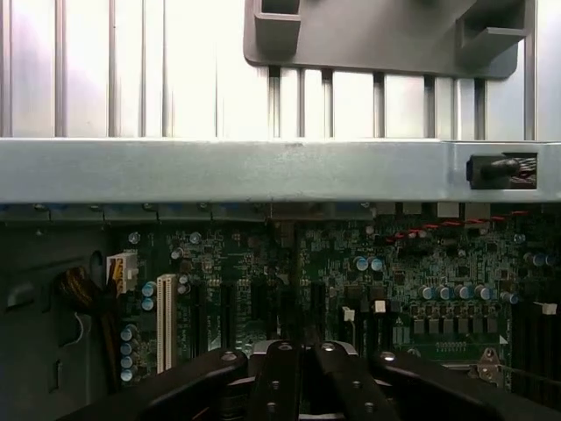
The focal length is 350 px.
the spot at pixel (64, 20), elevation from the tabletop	0mm
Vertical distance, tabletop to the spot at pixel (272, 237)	17mm
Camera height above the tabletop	256mm
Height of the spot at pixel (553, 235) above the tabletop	21mm
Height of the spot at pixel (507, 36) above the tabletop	43mm
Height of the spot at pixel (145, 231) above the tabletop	15mm
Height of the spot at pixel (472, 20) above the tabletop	22mm
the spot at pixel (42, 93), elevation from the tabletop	0mm
